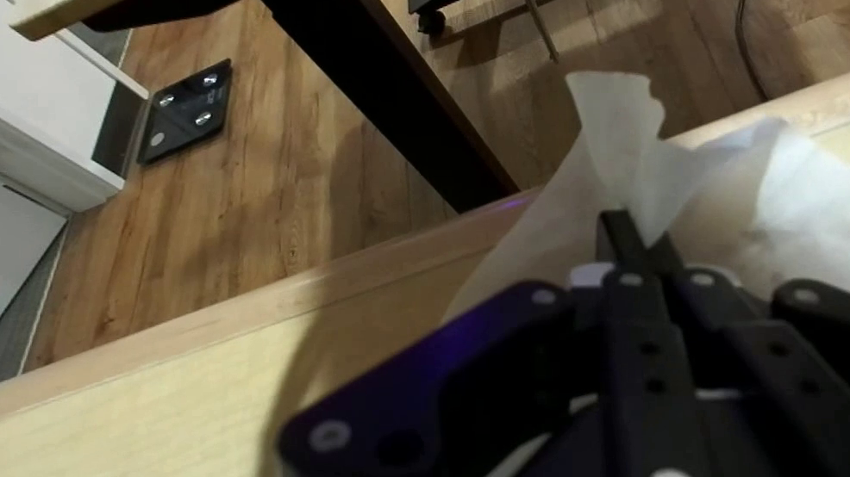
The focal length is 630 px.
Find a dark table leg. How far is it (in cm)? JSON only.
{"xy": [331, 14], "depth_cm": 58.7}
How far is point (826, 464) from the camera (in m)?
0.074
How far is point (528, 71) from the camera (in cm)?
135.7
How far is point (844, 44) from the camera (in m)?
1.096
